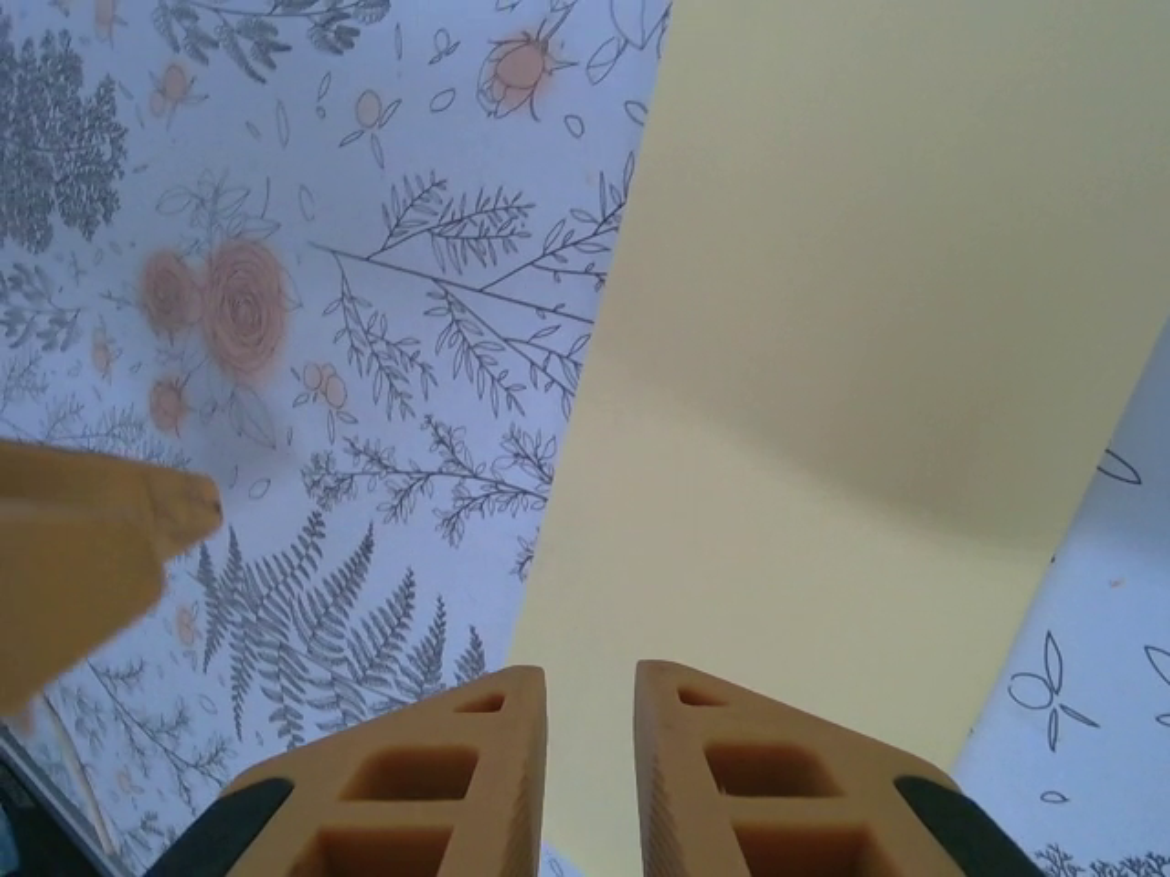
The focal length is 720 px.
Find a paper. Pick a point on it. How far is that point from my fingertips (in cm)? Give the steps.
Where the fingertips would meet: at (591, 699), depth ≈ 9.4 cm
Paper: at (860, 366), depth ≈ 13.6 cm
Ahead = object depth − fingertip depth = 13.6 − 9.4 = 4.2 cm
Right of the fingertips ≈ 5.1 cm
Down from the fingertips ≈ -4.8 cm
Distance = √(ahead² + right² + down²) = √(4.2² + 5.1² + (-4.8)²) = 8.2 cm
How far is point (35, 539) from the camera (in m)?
0.10
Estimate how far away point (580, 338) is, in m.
0.17
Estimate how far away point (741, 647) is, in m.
0.15
